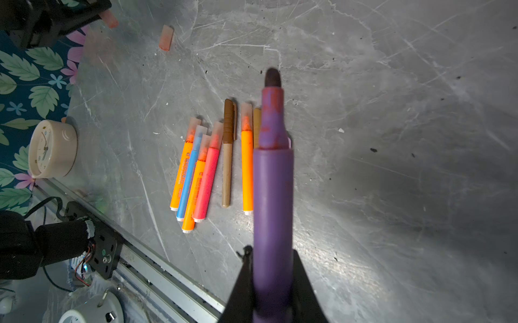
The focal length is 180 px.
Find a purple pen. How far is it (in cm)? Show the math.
Location: (274, 154)
Edge pixels: (254, 195), (292, 195)
Apparent span = 292 − 254 = 38 px
Real span ≈ 1.4 cm
Distance = focal length × real span / apparent span = 180 × 1.4 / 38 = 6.6 cm
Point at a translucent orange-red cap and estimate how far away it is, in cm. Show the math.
Location: (216, 136)
Edge pixels: (214, 148), (219, 122)
Apparent span = √((219 − 214)² + (148 − 122)²) = 26 px
Real span ≈ 3.6 cm
Distance = focal length × real span / apparent span = 180 × 3.6 / 26 = 24.9 cm
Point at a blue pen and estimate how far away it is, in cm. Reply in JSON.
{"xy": [200, 129], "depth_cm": 26.5}
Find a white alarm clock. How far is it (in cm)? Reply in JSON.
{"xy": [53, 147], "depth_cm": 38.7}
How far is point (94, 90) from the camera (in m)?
0.415
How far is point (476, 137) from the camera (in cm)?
15.5
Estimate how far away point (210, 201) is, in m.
0.258
